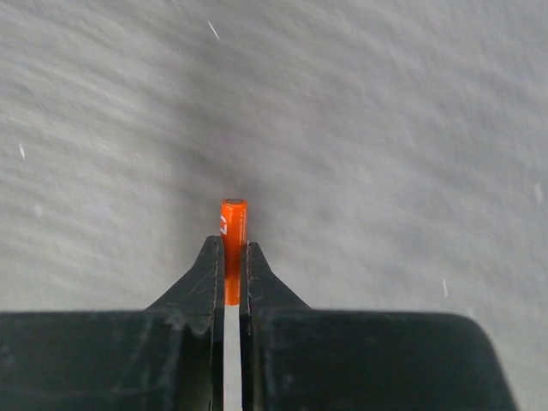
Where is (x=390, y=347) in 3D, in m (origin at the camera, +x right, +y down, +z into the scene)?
(0.010, 0.012, 0.033)

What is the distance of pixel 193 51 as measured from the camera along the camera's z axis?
0.443 feet

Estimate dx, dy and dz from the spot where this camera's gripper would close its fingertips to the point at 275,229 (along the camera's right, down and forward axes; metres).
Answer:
(0.016, -0.007, 0.012)

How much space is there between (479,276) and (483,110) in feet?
0.25

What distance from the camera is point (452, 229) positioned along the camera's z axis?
0.17 meters

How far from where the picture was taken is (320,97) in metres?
0.15

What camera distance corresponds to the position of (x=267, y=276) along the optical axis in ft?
0.34

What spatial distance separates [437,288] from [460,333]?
160mm

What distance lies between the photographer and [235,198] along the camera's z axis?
154 mm

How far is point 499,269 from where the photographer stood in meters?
0.18

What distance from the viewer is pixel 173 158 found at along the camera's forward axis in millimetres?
146

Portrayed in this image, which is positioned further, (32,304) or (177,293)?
(32,304)

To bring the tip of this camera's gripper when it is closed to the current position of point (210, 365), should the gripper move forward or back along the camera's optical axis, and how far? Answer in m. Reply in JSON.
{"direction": "back", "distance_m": 0.098}

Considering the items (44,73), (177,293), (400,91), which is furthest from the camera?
(400,91)

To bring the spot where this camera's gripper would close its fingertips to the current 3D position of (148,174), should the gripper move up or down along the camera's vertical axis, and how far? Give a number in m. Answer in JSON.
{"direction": "up", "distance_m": 0.030}

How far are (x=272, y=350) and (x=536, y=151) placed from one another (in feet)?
0.58

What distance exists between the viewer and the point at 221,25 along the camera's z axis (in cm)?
13.4

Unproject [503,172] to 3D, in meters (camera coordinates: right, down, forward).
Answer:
(0.098, -0.014, 0.167)

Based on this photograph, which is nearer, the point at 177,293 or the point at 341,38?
the point at 177,293

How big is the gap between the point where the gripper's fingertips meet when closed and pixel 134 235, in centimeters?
4.4

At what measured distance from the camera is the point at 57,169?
141 mm

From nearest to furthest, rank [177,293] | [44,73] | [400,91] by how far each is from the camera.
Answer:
[177,293], [44,73], [400,91]

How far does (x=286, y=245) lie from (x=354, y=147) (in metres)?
0.05

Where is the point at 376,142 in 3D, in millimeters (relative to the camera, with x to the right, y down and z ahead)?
(41, -26, 155)

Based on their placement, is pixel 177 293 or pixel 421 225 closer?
pixel 177 293

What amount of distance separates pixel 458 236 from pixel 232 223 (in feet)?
0.34

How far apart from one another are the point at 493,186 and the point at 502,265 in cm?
4.1
